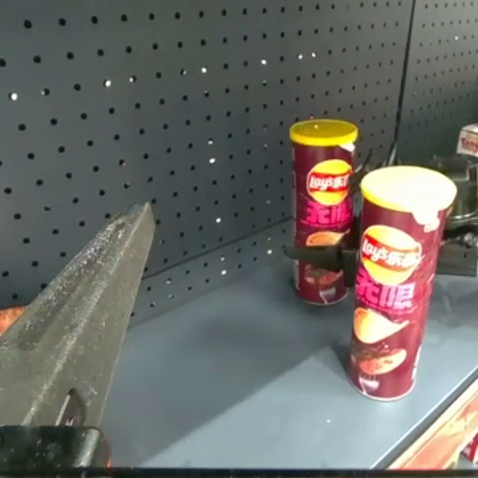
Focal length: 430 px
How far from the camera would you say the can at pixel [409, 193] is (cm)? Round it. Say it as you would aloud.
Thirty-four centimetres
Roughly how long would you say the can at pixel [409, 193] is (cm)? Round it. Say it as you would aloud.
Twenty-two centimetres
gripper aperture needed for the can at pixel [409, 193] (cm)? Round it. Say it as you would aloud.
Six centimetres
